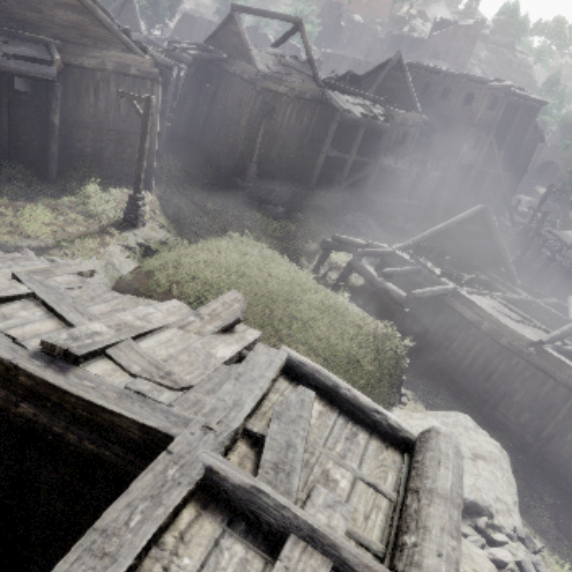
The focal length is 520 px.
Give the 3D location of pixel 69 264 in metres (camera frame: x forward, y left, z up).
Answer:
(8.27, 3.57, 0.36)

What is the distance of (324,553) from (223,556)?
829 mm

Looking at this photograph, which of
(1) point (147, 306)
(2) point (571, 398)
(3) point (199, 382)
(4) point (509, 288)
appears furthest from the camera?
(4) point (509, 288)

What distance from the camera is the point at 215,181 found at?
35.6 meters

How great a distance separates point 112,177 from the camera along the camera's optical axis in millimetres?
25704

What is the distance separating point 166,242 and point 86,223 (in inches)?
126

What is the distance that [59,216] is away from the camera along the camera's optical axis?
1966 cm

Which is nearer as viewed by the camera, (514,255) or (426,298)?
(426,298)

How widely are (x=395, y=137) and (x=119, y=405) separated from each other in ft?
133

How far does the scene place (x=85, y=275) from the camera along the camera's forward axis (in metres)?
8.17

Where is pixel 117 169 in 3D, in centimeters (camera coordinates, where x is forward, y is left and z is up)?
(2650, 858, 573)

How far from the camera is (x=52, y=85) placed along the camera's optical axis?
859 inches

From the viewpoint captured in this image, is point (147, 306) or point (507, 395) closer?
point (147, 306)

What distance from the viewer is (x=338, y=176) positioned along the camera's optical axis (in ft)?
125

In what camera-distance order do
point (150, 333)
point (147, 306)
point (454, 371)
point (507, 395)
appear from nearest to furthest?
point (150, 333), point (147, 306), point (507, 395), point (454, 371)

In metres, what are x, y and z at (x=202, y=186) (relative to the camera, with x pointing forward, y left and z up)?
(34.26, 5.54, 6.18)

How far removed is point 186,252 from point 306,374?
13914 millimetres

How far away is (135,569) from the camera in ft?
10.5

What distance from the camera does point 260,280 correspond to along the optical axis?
18720 mm

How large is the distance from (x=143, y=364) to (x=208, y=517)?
1919 mm

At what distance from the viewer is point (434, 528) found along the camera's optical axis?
439 centimetres

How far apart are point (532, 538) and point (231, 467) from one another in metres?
16.0
